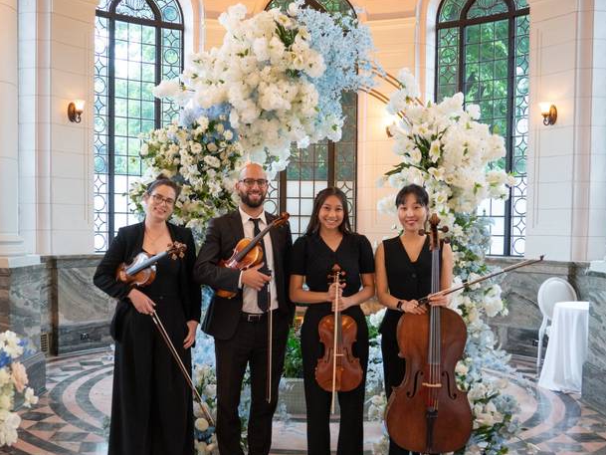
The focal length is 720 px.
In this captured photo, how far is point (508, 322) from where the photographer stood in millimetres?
8637

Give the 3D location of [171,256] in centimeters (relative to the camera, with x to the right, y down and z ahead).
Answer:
(-70, 15, 385)

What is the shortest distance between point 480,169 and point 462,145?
0.20 m

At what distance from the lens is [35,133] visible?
26.4ft

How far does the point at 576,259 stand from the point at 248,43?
206 inches

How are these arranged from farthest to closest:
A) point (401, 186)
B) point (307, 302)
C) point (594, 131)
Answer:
point (594, 131) > point (401, 186) > point (307, 302)

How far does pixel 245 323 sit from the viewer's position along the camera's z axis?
3.89 metres

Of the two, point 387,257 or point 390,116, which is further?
point 390,116

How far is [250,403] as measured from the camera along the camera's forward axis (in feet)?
14.0

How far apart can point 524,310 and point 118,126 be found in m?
5.46

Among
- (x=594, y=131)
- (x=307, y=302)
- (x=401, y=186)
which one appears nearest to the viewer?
(x=307, y=302)

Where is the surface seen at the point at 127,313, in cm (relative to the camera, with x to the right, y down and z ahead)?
(-95, 47, 391)

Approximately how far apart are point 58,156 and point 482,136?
548 centimetres

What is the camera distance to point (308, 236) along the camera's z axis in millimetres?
3896

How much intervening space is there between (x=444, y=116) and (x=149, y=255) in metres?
1.90

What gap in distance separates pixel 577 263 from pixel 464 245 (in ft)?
13.6

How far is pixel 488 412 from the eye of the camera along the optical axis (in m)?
4.25

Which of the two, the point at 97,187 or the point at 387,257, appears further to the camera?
the point at 97,187

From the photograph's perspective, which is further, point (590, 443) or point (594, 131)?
point (594, 131)

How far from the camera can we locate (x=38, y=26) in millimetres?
8056

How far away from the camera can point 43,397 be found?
607 cm

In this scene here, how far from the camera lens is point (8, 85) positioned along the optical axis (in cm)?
568

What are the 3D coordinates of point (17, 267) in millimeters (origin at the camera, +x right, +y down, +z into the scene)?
(-2262, 315, 5654)
